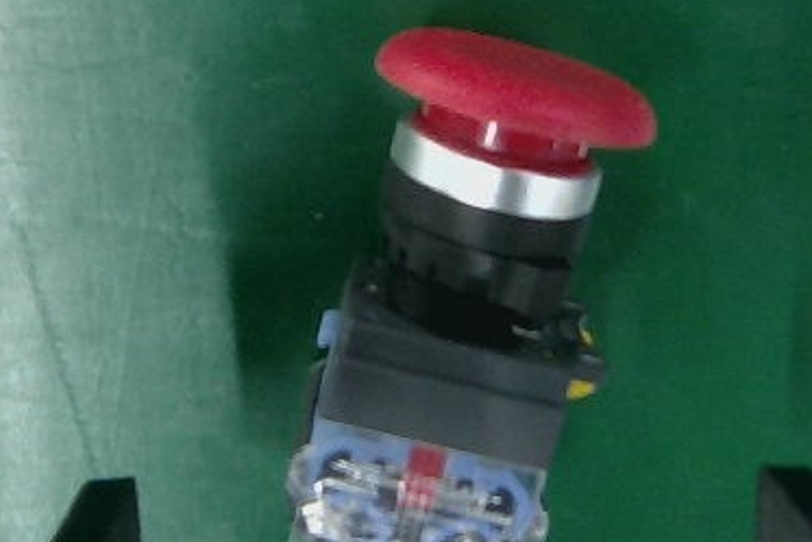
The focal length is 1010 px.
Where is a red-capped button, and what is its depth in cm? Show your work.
Position in the image: (499, 96)
Endpoints: (377, 63), (649, 141)
Size in the image = √((649 - 377)² + (141 - 63)²) = 283 px
Real size ≈ 4.3 cm
Distance = focal length · real size / size in the image = 1010 · 4.3 / 283 = 15.3 cm
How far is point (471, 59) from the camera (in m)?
0.149
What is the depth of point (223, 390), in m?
0.168
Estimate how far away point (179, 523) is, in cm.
17.0
